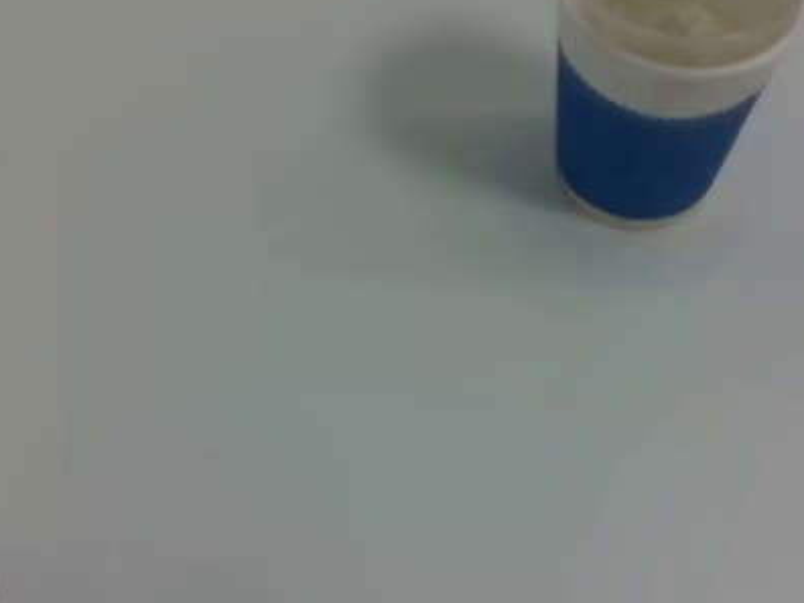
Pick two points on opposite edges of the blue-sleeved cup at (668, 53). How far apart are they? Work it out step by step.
True size ≈ 6.1 cm
Edge pixels: (558, 49), (779, 57)
Size in pixels = √((779 - 558)² + (57 - 49)²) = 221 px
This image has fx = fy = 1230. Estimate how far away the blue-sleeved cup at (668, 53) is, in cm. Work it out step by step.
Distance from the camera = focal length · true size / size in pixels = 1230 · 6.1 / 221 = 34.0 cm
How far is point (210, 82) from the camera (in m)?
0.45
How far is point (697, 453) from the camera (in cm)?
37.1
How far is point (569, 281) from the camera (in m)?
0.40
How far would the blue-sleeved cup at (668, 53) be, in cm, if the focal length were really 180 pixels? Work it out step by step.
Distance from the camera = focal length · true size / size in pixels = 180 · 6.1 / 221 = 5.0 cm
